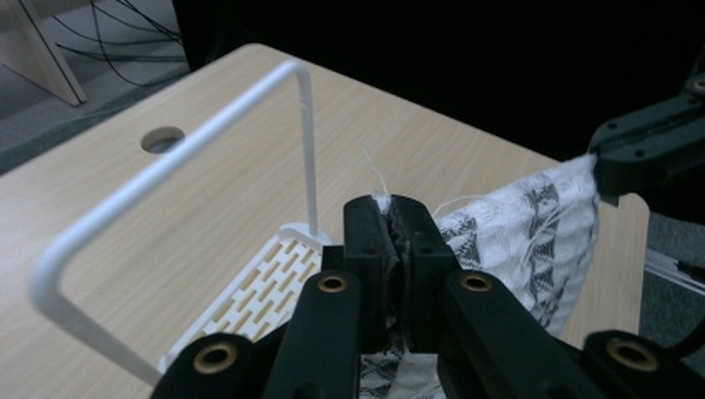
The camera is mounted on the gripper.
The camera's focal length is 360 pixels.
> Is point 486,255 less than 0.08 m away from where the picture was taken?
nope
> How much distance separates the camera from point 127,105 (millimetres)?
1458 mm
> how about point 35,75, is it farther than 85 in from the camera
nope
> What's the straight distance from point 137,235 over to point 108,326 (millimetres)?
87 mm
